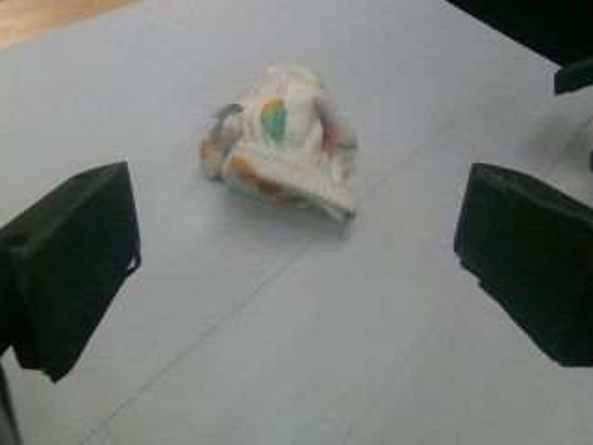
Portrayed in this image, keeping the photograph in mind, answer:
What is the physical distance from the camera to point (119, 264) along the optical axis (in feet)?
0.29

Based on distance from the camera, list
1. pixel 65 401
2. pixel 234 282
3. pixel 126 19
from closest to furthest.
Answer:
pixel 65 401 < pixel 234 282 < pixel 126 19

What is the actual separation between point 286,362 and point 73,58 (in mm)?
301

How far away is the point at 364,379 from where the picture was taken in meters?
0.23

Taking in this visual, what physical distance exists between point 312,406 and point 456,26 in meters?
0.45

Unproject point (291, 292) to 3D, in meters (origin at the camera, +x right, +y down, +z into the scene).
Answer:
(-0.003, 0.043, 0.250)

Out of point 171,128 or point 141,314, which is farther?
point 171,128

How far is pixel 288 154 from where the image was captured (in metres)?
0.24

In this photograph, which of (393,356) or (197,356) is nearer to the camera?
(197,356)

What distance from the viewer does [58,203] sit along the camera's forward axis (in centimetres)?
7.4

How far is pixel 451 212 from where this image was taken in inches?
12.40

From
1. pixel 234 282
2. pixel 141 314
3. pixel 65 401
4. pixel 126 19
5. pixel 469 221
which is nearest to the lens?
pixel 469 221

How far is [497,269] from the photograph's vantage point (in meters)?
0.09

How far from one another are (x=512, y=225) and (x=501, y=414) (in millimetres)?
203

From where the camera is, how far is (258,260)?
0.842ft

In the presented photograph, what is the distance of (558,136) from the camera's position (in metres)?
0.40

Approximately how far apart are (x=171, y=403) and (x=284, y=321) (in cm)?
7.6

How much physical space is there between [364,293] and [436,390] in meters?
0.07

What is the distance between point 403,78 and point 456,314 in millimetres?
236

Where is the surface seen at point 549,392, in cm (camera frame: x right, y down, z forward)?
(15.3, 10.3, 25.4)

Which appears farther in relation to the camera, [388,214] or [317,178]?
[388,214]

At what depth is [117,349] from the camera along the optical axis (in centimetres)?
21.0

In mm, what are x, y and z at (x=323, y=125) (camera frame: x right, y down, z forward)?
(18, -66, 273)
